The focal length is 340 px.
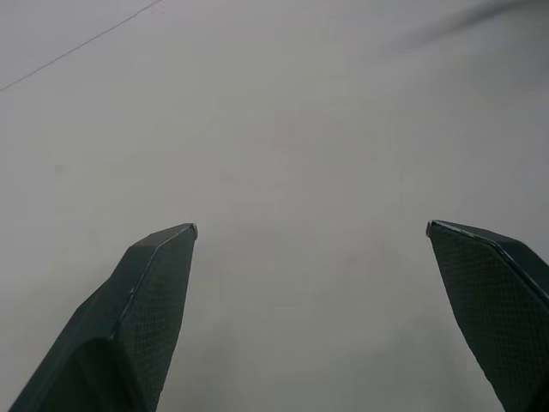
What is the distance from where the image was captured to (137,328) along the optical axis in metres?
0.06

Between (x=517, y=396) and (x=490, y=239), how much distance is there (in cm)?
3.1

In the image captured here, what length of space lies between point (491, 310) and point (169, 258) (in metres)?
0.07

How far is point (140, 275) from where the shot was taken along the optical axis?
0.06 m

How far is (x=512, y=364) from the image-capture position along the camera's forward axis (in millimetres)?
66

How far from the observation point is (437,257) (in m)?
0.10

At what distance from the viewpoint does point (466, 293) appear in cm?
8.1

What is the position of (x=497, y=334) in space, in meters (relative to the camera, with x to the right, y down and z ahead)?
(0.047, 0.027, 0.069)

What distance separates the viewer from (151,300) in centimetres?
6.6

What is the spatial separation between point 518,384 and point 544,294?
2.0cm

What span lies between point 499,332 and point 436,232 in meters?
0.03

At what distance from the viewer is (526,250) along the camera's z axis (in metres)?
0.07

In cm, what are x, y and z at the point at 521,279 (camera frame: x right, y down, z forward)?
(4.7, 1.4, 6.3)

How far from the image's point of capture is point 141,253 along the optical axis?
69 millimetres

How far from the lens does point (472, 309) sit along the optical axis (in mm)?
78

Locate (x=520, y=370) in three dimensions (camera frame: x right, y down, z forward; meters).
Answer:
(0.047, 0.032, 0.064)
